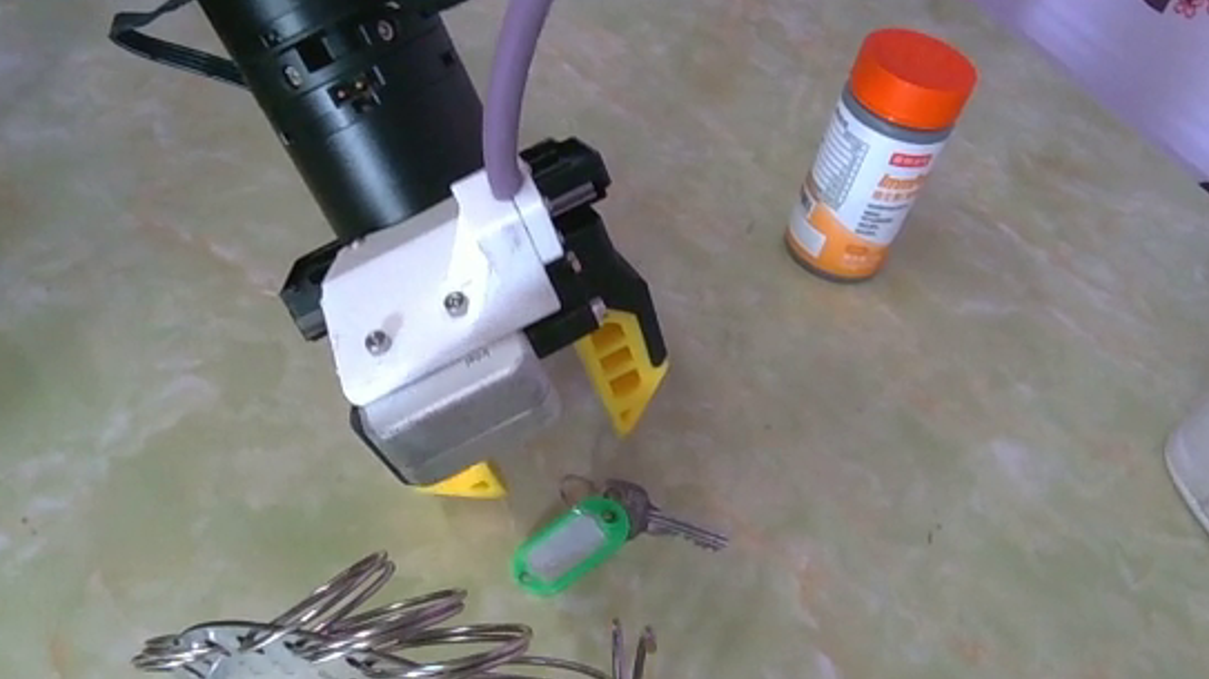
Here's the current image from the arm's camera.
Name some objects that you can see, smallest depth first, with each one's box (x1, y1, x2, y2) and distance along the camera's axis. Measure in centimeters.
1. key with green tag: [512, 496, 630, 597]; 31.1 cm
2. bottle with orange lid: [786, 27, 977, 281]; 36.1 cm

